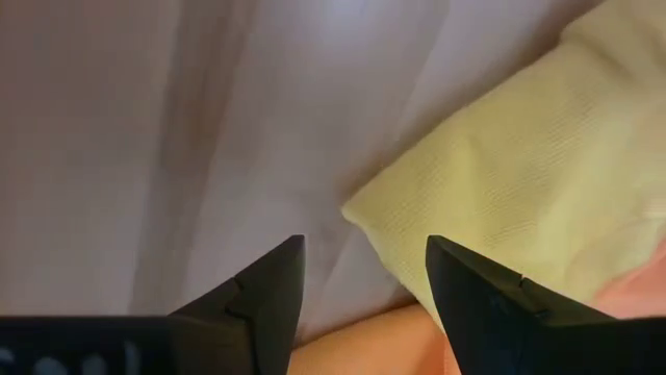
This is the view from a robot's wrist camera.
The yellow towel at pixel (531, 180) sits 8.9 cm from the gripper's fingertips.
